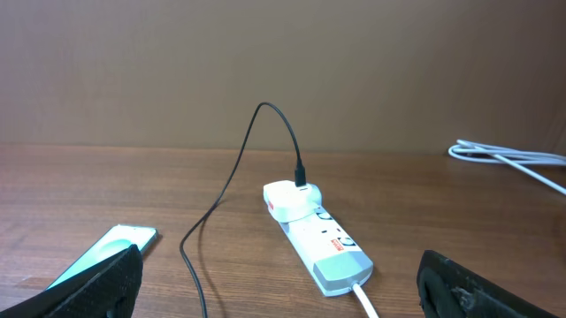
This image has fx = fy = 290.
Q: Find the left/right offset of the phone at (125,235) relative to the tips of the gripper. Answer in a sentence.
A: The lateral move that lines the hand up with the phone at (125,235) is 208 millimeters to the left.
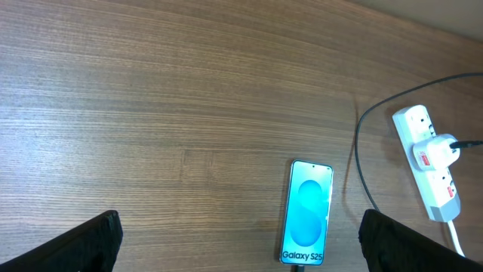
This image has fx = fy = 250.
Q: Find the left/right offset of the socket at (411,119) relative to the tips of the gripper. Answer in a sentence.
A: The lateral move that lines the hand up with the socket at (411,119) is 294 millimeters to the right.
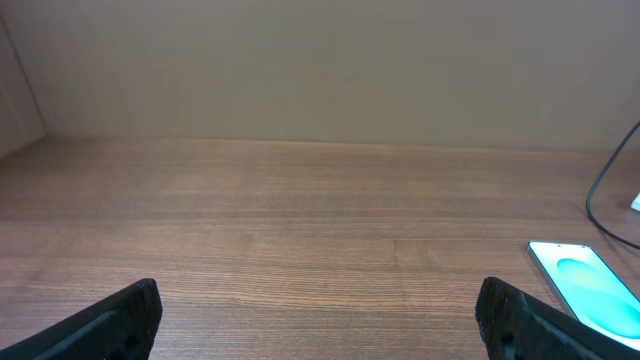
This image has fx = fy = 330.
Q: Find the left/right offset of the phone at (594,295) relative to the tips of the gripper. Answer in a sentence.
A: The lateral move that lines the hand up with the phone at (594,295) is 269 millimeters to the right.
